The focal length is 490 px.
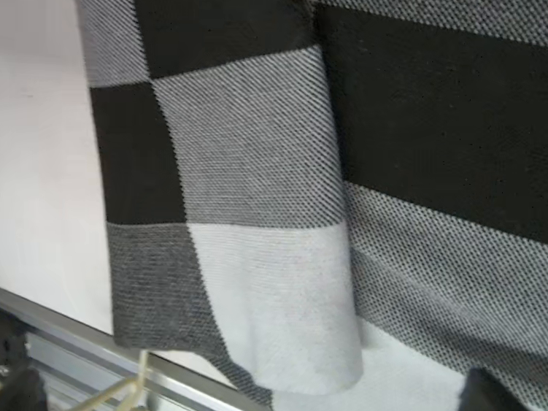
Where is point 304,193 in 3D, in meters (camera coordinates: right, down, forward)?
(0.013, -0.007, 0.223)

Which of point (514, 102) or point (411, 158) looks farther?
point (411, 158)

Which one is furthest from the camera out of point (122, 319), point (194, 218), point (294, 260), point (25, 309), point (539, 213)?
point (25, 309)

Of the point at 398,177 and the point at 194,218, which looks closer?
the point at 398,177

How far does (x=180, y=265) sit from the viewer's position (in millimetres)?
280

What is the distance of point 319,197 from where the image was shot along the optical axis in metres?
0.221

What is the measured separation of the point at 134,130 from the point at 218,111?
5.8 cm

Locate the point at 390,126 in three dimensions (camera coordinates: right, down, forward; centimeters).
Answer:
(5.1, -3.4, 21.8)

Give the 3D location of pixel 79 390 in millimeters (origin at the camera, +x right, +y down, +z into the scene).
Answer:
(-149, 127, 394)

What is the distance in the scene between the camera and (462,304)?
234 millimetres

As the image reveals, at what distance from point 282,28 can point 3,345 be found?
33.5 centimetres

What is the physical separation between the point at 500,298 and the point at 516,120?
0.074m

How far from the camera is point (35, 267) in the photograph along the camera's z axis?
36.4cm

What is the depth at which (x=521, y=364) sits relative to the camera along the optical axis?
23.6 centimetres

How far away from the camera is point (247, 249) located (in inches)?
9.78

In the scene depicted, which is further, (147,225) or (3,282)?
(3,282)

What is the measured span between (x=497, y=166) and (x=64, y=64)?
24.1 cm

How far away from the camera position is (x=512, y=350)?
0.240m

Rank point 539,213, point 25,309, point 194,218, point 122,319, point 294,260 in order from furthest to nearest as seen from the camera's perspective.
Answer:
point 25,309
point 122,319
point 194,218
point 294,260
point 539,213

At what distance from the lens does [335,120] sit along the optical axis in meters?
0.227

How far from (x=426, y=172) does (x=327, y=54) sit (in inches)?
2.58

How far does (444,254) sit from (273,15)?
12.5 centimetres

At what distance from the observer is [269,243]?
0.241 m
